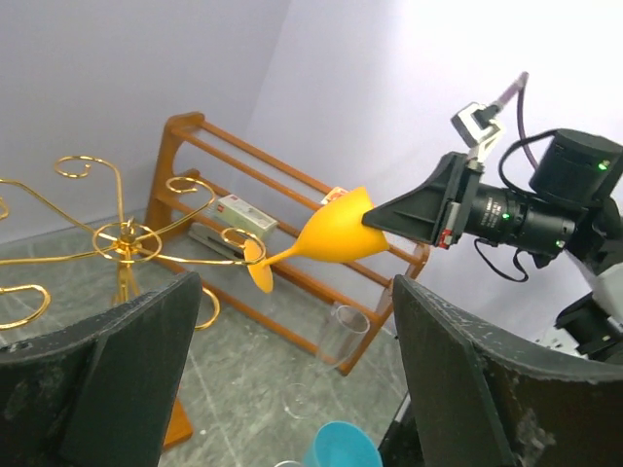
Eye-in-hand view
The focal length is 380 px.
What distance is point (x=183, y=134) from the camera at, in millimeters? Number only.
641
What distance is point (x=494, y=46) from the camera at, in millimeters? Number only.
724
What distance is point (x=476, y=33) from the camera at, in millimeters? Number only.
732
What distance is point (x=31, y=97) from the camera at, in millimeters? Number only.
581
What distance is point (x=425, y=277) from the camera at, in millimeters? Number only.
890
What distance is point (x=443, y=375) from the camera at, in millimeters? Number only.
99
